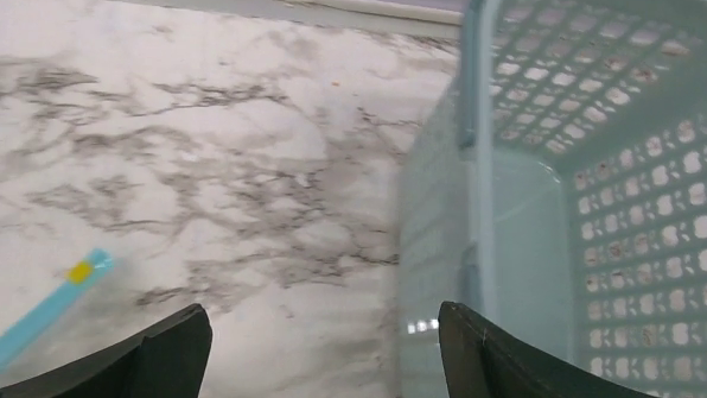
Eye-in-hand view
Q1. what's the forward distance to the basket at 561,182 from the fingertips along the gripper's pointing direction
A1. 9.4 inches or so.

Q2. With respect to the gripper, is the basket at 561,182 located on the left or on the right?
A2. My answer: right.

